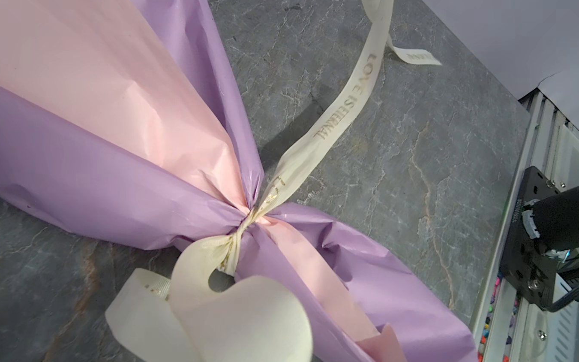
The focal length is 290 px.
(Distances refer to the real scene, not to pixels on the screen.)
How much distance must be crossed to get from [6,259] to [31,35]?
11.9cm

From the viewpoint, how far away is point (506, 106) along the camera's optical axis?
0.49 metres

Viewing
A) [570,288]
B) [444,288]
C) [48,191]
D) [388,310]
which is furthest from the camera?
[570,288]

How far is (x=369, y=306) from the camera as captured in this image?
0.548ft

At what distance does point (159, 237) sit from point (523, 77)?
688mm

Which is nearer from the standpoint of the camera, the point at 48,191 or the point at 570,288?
the point at 48,191

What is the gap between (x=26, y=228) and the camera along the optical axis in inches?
6.94

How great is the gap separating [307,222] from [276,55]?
203 mm

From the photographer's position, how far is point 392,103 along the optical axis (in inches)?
14.53

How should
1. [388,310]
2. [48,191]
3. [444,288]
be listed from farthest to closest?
[444,288] > [388,310] > [48,191]

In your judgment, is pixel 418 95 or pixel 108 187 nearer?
pixel 108 187

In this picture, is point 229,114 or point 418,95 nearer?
point 229,114

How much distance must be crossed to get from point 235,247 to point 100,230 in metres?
0.08

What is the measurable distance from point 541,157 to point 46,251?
24.60 inches

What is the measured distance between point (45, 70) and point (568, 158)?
0.69 metres

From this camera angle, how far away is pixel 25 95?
0.475ft

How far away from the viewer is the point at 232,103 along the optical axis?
196 millimetres

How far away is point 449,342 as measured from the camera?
185 millimetres

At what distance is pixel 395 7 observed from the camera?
18.57 inches

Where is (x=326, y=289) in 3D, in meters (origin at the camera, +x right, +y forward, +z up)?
(0.021, 0.160, -0.058)

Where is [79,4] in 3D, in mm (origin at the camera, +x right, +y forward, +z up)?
(-94, 135, 72)

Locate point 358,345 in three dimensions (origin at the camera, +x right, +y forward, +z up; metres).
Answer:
(0.037, 0.147, -0.082)

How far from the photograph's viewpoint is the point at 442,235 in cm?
30.9
